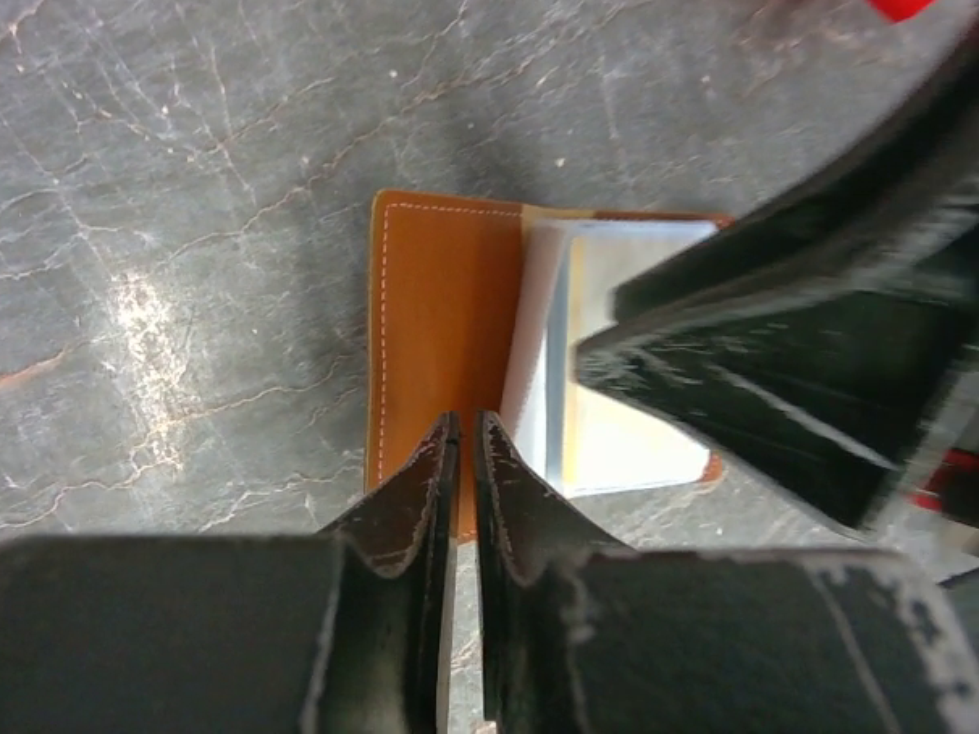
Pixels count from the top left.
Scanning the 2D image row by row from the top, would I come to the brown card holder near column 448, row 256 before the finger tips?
yes
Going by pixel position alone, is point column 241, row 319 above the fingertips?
yes
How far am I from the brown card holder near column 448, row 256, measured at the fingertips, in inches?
2.9 in
